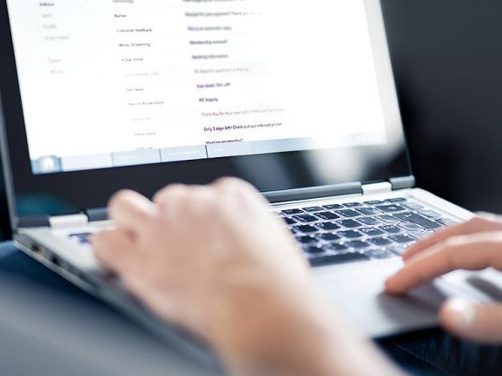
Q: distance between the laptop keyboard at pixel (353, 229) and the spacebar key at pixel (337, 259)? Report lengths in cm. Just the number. 6.8
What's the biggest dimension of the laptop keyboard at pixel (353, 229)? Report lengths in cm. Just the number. 29.2
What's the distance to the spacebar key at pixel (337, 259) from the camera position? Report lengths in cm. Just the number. 69.9
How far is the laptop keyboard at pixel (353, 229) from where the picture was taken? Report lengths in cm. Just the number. 76.2
